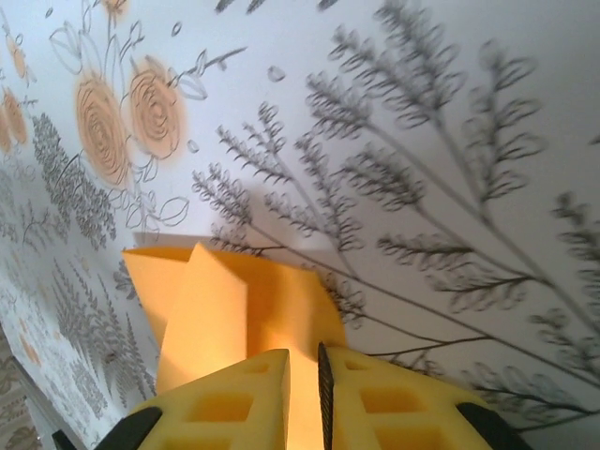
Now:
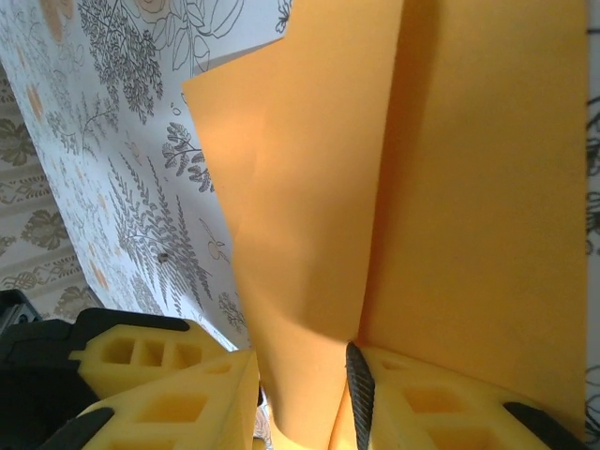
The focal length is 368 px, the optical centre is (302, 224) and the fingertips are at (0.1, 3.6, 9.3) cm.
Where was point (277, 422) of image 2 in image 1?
out of view
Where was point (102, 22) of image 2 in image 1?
[58, 162]
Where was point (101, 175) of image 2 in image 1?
[44, 269]
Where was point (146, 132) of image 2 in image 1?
[98, 257]
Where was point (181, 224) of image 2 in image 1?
[129, 335]
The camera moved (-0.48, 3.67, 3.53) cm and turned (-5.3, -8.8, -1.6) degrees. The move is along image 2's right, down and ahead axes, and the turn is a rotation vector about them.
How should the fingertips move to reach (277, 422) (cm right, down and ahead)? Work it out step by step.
In image 1: out of view, so can't triangulate
Depth by eye ≈ 13.1 cm
Right of the camera = (x - centre x) · depth / focal length = (277 - 302) · 13.1 / 368 = -0.9 cm
Down from the camera = (y - centre y) · depth / focal length = (422 - 224) · 13.1 / 368 = 7.0 cm
From the fingertips = (right, down, depth) - fingertips = (-0.9, 7.0, 13.1) - (0.1, 3.6, 9.3) = (-1.0, 3.4, 3.8) cm
Between the fingers? no
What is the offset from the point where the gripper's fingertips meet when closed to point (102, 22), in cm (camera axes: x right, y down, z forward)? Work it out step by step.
In image 1: (58, 162)
Lens distortion: small
Corrected for the turn = (58, 162) rotated by (5.3, 8.8, 1.6) degrees = (131, 127)
Shift in y = 127 - 22 = 105 px
Pixels from centre = 127 - 224 = -97 px
Depth = (focal length · move down - pixels from centre · move ahead) / shift = (368 · 3.67 - (-97) · 3.53) / 105 = (1350.56 - (-342.41)) / 105 = 1692.97 / 105 = 16.1 cm
Right of the camera ≈ -8.9 cm
Down from the camera ≈ -9.0 cm
From the fingertips = (right, down, depth) - fingertips = (-8.9, -9.0, 16.1) - (0.1, 3.6, 9.3) = (-9.0, -12.6, 6.8) cm
Between the fingers? no
